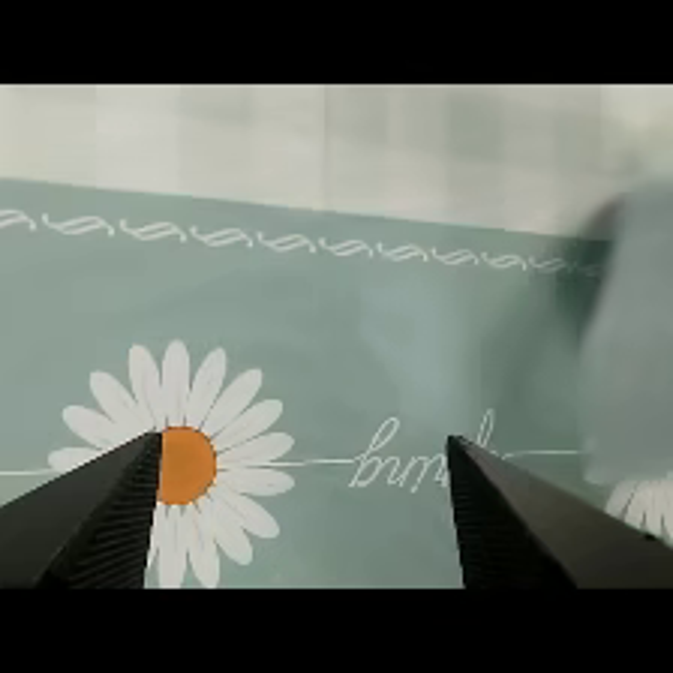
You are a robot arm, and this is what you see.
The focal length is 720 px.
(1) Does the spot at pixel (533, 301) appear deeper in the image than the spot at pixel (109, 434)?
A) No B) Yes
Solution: B) Yes
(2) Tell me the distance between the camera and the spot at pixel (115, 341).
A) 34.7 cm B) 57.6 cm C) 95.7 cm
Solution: A) 34.7 cm
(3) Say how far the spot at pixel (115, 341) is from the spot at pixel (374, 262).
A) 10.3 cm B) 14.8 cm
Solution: B) 14.8 cm
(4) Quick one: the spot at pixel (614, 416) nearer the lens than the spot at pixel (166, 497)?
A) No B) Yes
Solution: A) No
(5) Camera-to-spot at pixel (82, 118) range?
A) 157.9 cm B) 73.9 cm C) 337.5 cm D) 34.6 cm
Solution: D) 34.6 cm
